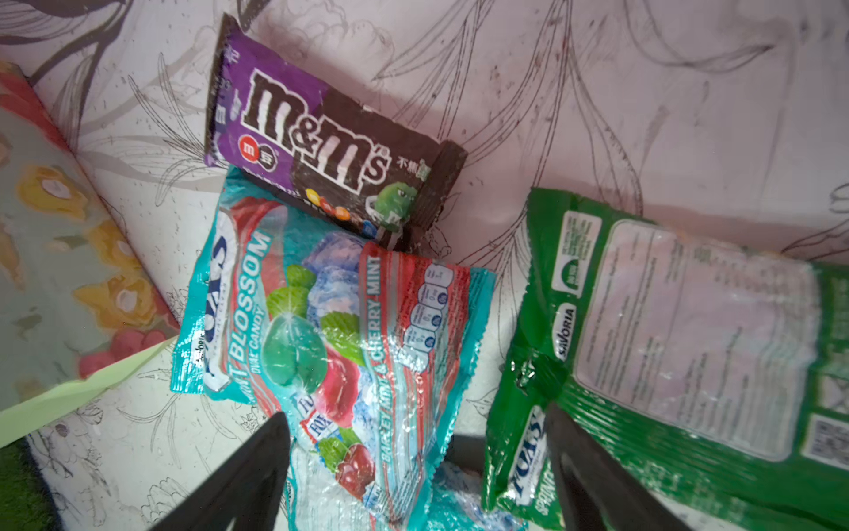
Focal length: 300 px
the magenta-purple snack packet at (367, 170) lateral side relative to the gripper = left
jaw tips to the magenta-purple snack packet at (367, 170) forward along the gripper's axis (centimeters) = 6.5
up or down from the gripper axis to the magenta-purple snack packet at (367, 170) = up
